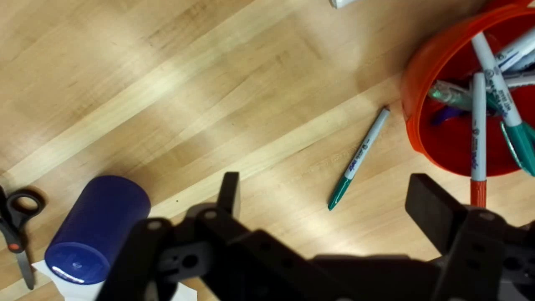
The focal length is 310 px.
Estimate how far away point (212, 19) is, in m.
0.281
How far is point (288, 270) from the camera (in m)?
0.080
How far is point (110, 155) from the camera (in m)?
0.351
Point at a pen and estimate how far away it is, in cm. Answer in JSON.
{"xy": [344, 182], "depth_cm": 35.7}
